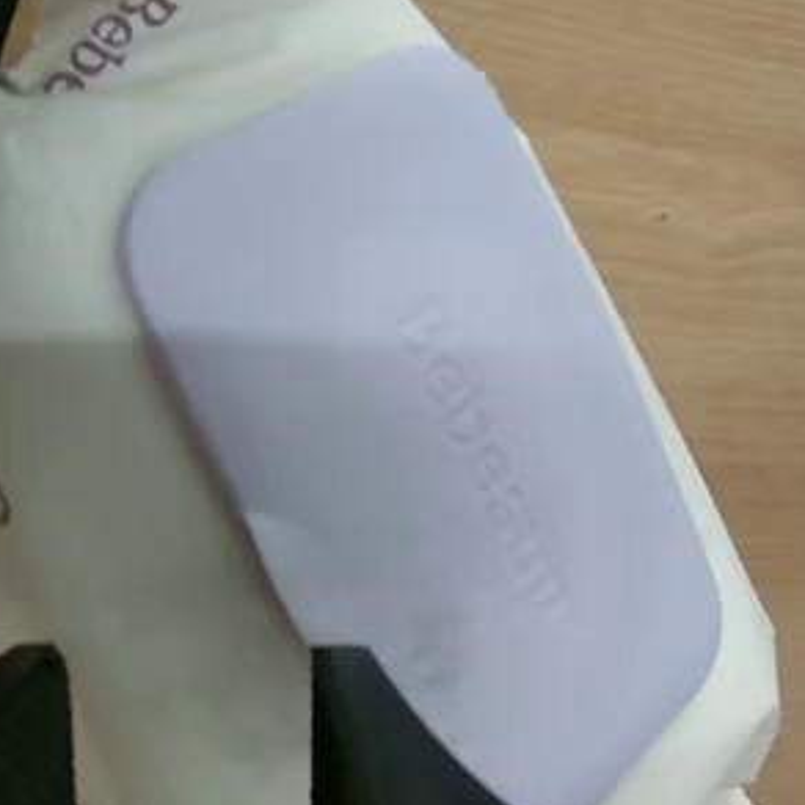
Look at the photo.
At its longest, the lavender lid measures roughly 0.110 m.
